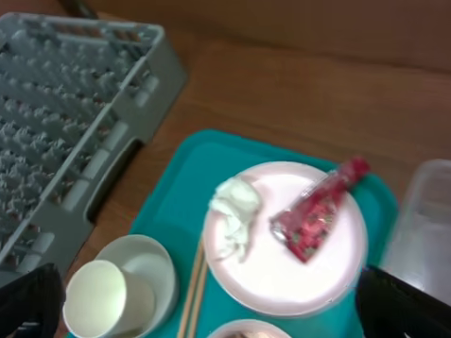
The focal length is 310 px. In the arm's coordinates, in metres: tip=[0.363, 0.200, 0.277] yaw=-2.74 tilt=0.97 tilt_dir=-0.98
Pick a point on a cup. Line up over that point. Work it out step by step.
Cup: at (109, 305)
Spot straight below the gripper: (276, 324)
Gap right in the picture ≈ -0.160 m
Gap up in the picture ≈ 0.015 m
Picture right, in the arm's axes = (cos(yaw), sin(yaw)) = (cos(-2.74), sin(-2.74)) = (-0.920, -0.391)
Picture up, in the arm's axes = (-sin(yaw), cos(yaw)) = (0.391, -0.920)
Move = gap right · picture right + gap up · picture up = -0.160 · (-0.920, -0.391) + 0.015 · (0.391, -0.920) = (0.153, 0.049) m
Goal = tip + move = (0.363, 0.200) + (0.153, 0.049) = (0.516, 0.249) m
Length of the move = √(0.153² + 0.049²) = 0.161 m
Lined up before moving (within 0.02 m)? 0.161 ≥ 0.02, so no
